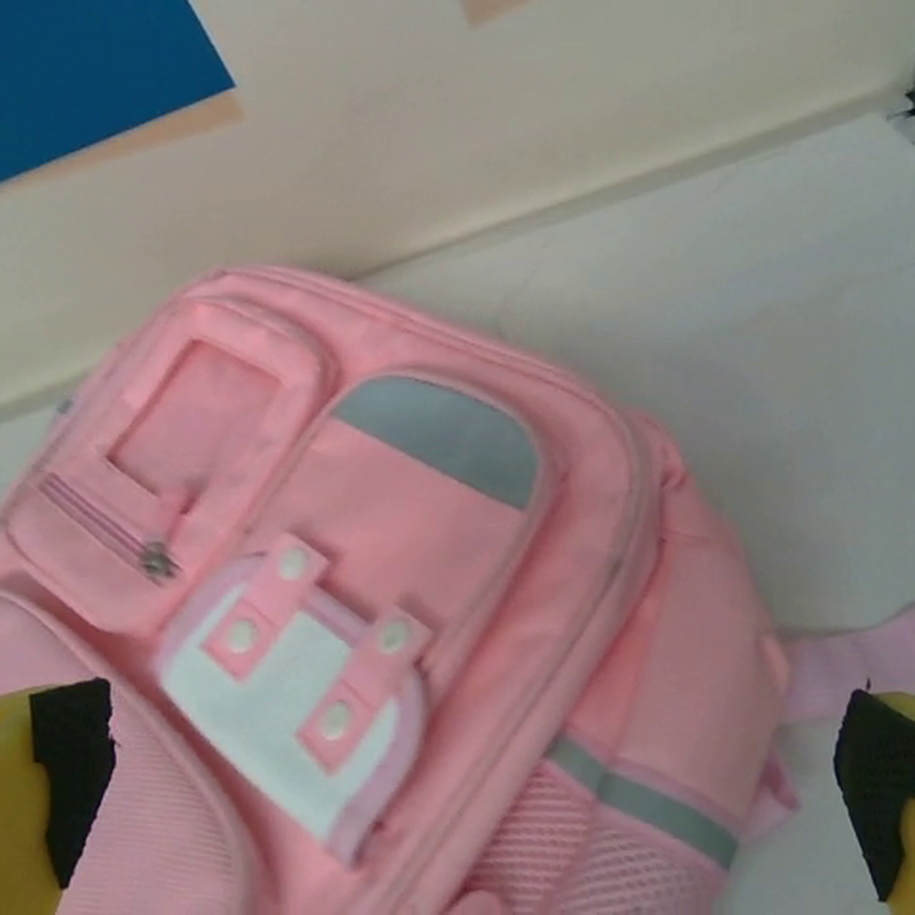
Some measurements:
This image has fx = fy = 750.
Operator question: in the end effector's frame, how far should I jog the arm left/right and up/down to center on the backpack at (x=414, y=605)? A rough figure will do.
2 cm to the left, then 9 cm down

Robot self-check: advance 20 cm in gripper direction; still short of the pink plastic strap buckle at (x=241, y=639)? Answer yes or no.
no

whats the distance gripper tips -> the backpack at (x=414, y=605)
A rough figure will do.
17 cm

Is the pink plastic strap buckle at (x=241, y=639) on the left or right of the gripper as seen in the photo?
left

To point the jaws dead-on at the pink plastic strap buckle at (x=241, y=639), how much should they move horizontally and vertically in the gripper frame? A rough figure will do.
9 cm to the left, then 11 cm down

